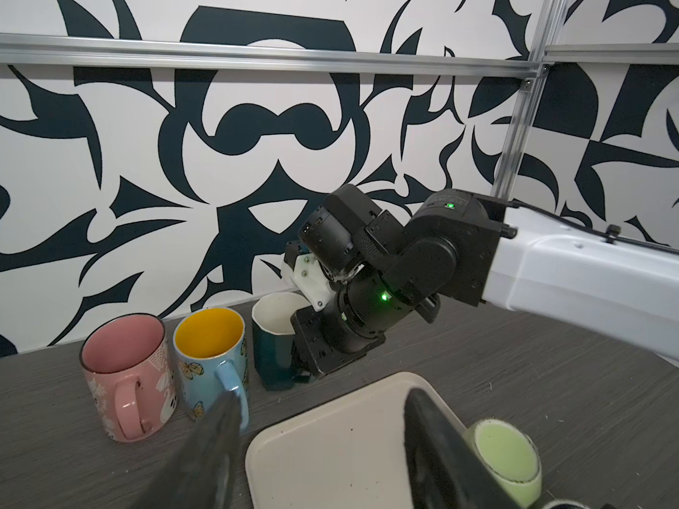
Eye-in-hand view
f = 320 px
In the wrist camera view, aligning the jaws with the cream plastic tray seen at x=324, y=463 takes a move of 0.01 m to the right and 0.32 m down.
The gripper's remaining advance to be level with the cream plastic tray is 0.16 m.
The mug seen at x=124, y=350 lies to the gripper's left.
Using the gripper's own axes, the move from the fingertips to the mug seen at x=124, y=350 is 0.24 m to the left, 0.22 m down and 0.23 m forward.
